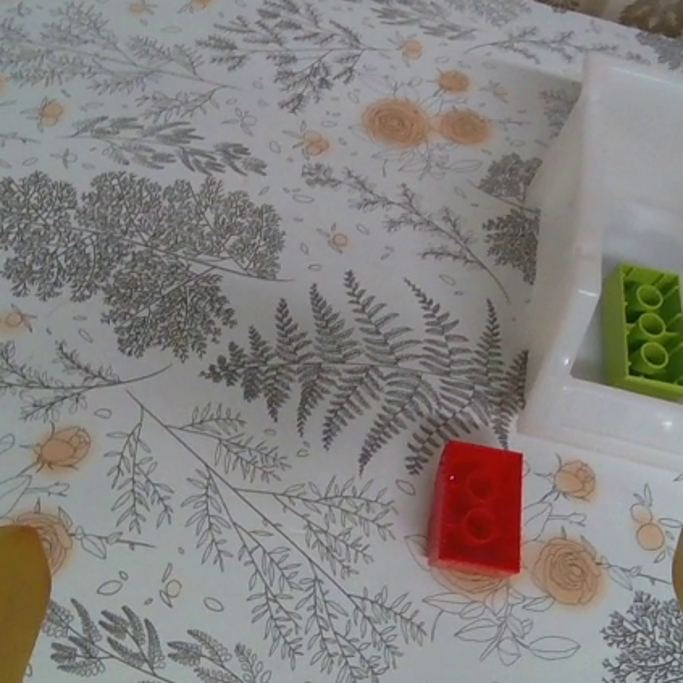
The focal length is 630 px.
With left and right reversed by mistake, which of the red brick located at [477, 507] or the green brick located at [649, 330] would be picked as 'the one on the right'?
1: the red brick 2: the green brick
1
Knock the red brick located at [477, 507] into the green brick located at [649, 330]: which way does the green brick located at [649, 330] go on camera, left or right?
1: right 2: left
1
